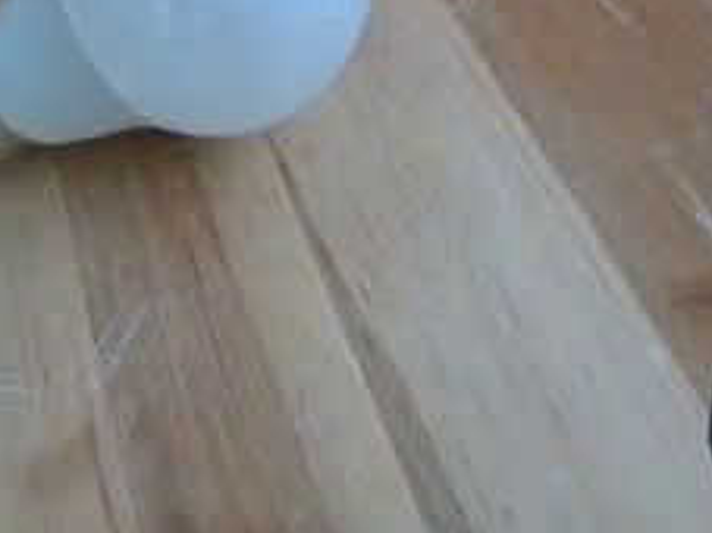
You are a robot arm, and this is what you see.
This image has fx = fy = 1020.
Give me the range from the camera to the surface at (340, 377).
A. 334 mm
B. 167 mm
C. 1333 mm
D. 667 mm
B

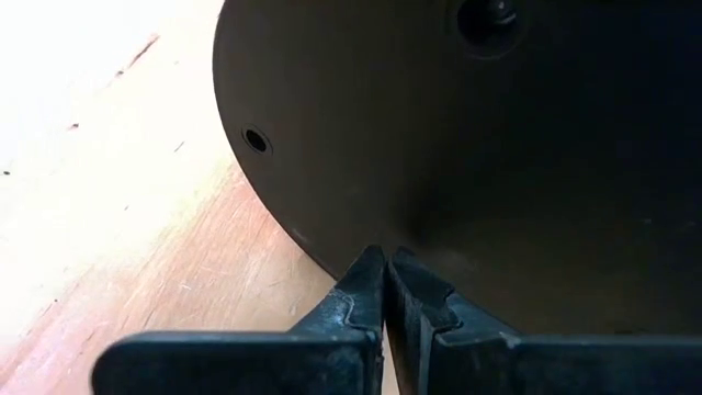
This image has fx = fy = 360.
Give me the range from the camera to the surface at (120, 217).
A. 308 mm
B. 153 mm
B

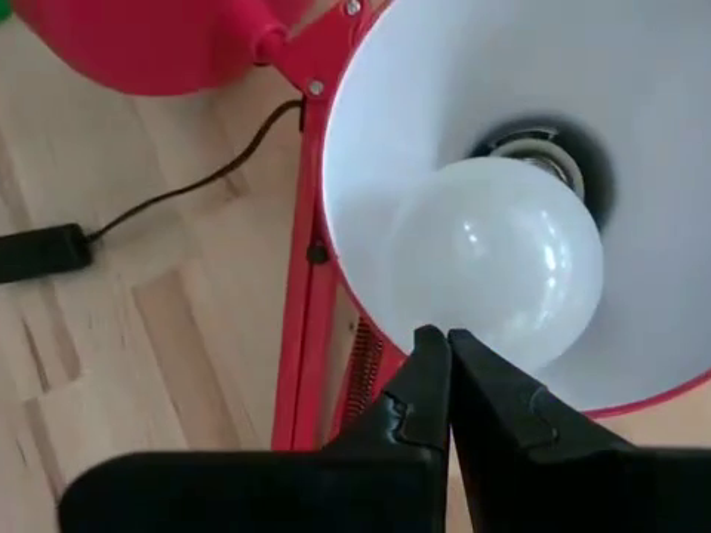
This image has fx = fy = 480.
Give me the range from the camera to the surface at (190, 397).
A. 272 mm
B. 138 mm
A

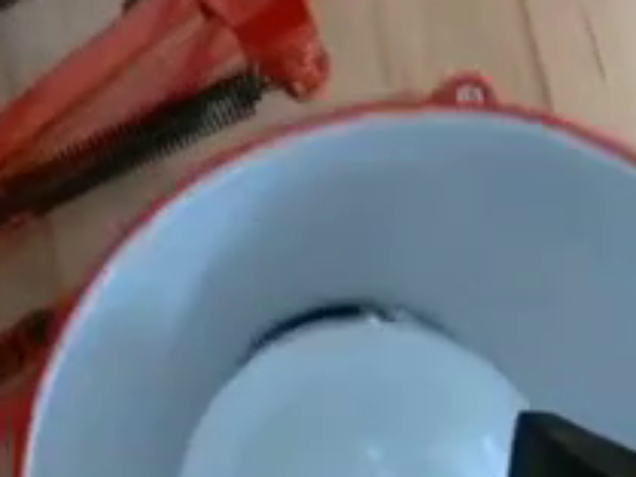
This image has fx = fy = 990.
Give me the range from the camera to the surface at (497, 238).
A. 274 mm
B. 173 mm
B

